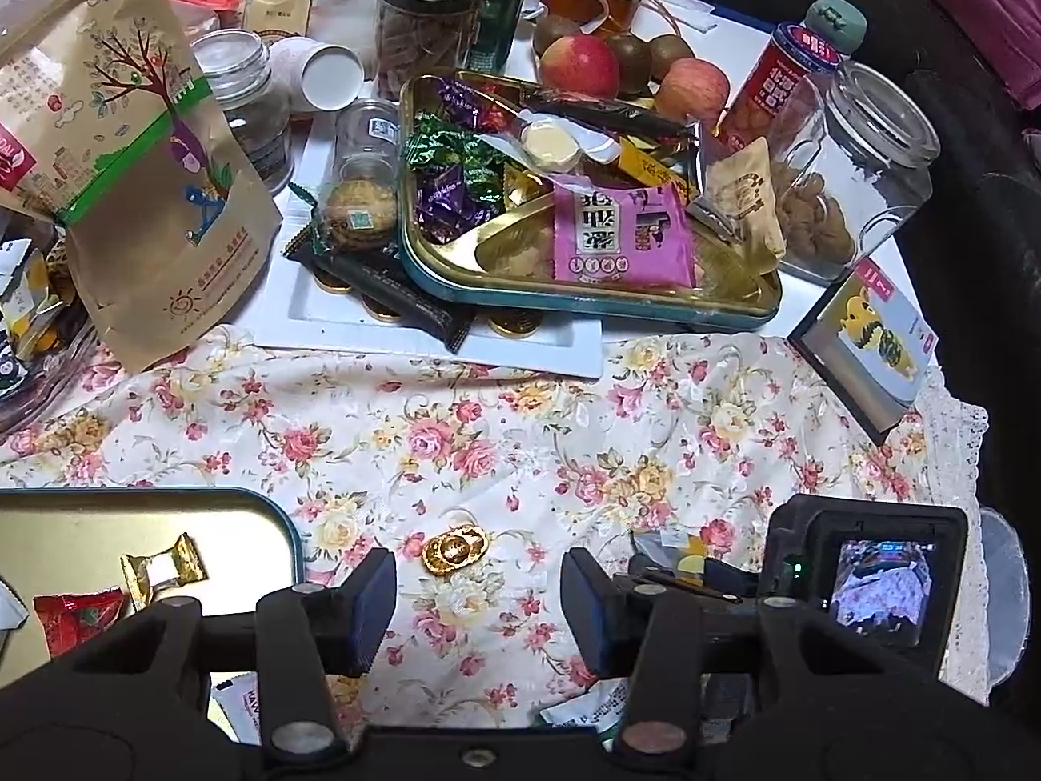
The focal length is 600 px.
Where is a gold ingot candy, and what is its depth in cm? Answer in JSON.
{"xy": [456, 551], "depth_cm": 33.5}
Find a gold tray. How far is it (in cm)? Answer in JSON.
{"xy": [76, 518], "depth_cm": 29.6}
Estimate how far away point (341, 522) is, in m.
0.332
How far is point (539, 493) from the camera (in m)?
0.355
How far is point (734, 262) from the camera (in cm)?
40.2
